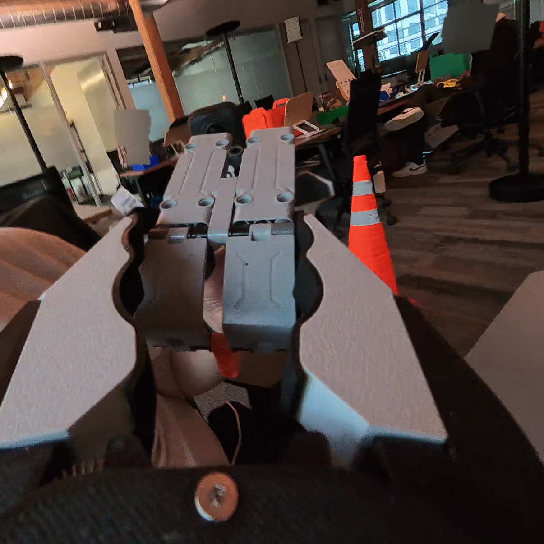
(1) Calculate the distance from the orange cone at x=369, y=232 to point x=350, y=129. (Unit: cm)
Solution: 109cm
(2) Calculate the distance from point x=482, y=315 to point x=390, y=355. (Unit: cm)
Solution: 176cm
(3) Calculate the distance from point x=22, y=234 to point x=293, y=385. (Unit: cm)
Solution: 39cm
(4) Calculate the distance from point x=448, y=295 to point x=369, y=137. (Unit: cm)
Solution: 137cm
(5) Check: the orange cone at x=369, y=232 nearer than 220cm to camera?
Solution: yep
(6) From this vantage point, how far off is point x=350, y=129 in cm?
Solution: 236cm
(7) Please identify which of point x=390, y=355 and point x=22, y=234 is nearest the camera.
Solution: point x=390, y=355
